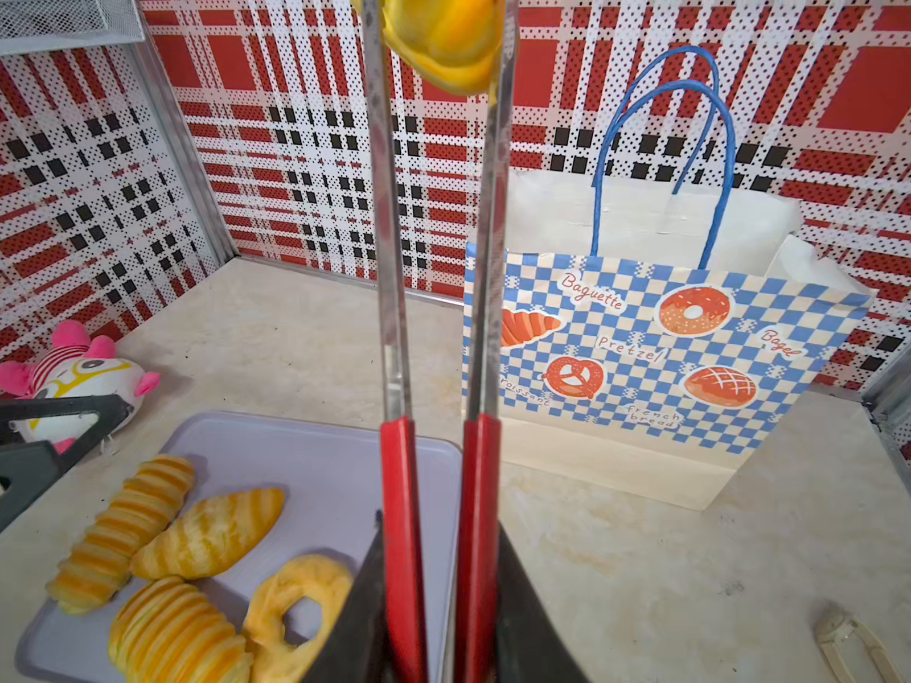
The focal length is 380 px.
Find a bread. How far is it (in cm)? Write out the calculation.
Pixel: (149, 499)
Opposite edges: (99, 514), (140, 547)
Size in the image = sqrt((140 - 99)^2 + (547 - 514)^2) = 53 px
Physical size ≈ 5.4 cm
Distance from the camera = focal length * physical size / size in the image = 380 * 5.4 / 53 = 38.7 cm
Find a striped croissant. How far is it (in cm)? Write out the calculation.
Pixel: (225, 525)
Opposite edges: (189, 510), (233, 563)
Size in the image = sqrt((233 - 189)^2 + (563 - 510)^2) = 69 px
Physical size ≈ 6.7 cm
Distance from the camera = focal length * physical size / size in the image = 380 * 6.7 / 69 = 36.9 cm
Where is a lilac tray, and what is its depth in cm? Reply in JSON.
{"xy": [247, 451], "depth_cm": 48.5}
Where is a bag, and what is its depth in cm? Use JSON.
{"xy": [661, 359], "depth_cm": 31.8}
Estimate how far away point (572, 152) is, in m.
0.53
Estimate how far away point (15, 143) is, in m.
0.53
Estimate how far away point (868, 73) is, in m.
0.38
